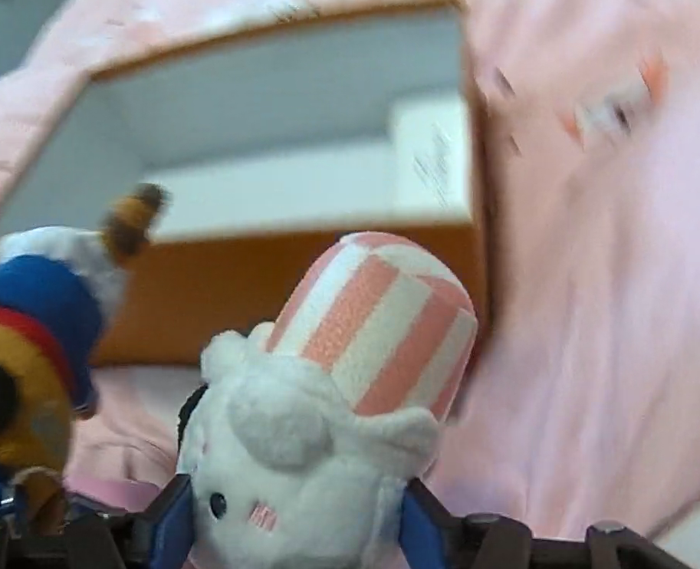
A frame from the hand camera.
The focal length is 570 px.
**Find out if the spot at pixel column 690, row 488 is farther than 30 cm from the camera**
No

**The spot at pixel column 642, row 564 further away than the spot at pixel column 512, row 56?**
No

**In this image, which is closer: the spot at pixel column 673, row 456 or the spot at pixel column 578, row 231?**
The spot at pixel column 673, row 456

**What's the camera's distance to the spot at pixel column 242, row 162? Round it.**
47 cm

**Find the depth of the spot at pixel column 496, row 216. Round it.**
34 cm

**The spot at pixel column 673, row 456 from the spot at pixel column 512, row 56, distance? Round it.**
33 cm

